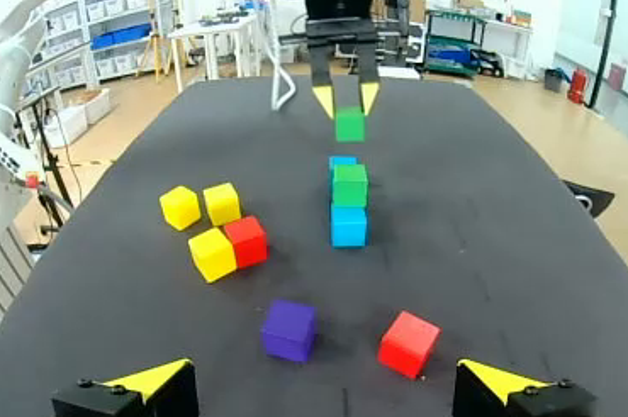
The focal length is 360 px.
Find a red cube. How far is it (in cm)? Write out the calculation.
Location: (408, 344)
Opposite edges: (386, 334), (429, 355)
Span in the image = sqrt((429 - 386)^2 + (355 - 334)^2) = 48 px
Actual span: about 3.1 cm
Depth = focal length * actual span / span in the image = 360 * 3.1 / 48 = 23.2 cm
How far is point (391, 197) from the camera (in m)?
0.394
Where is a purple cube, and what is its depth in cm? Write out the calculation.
Location: (287, 333)
Opposite edges: (263, 324), (314, 336)
Span in the image = sqrt((314 - 263)^2 + (336 - 324)^2) = 52 px
Actual span: about 3.5 cm
Depth = focal length * actual span / span in the image = 360 * 3.5 / 52 = 24.2 cm
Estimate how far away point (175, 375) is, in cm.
8.9
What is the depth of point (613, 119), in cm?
310.0
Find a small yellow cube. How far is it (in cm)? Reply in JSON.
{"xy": [182, 214], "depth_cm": 34.3}
